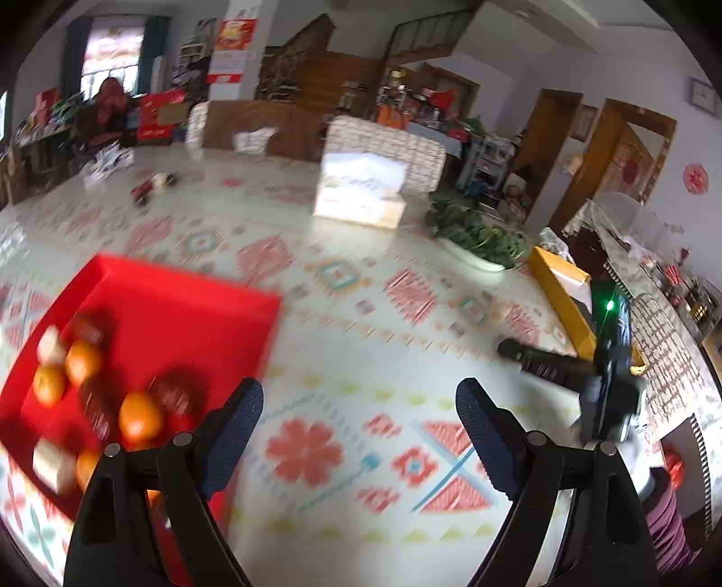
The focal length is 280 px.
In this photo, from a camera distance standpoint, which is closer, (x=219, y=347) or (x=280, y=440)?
(x=280, y=440)

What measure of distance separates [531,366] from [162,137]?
2920 millimetres

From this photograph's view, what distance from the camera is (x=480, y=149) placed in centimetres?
322.0

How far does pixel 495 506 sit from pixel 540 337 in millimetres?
275

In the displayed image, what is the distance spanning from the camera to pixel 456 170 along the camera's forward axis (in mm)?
3641

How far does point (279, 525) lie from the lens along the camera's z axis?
0.431 ft

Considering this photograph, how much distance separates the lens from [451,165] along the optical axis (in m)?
3.589

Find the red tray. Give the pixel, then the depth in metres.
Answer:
(181,307), 0.227 metres

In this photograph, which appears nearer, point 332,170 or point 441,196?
point 332,170

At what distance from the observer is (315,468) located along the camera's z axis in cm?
16.9

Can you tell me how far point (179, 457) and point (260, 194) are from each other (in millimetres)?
465

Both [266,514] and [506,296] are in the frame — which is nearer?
[266,514]

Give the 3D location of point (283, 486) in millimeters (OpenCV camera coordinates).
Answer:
(-52, 123, 153)

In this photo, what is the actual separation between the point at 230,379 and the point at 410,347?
0.567ft

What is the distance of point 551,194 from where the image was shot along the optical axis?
235.4cm

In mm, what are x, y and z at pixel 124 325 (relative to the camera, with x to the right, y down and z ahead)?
(-223, 20, 191)

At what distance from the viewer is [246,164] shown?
1.784 ft

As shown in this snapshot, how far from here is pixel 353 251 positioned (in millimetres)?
374
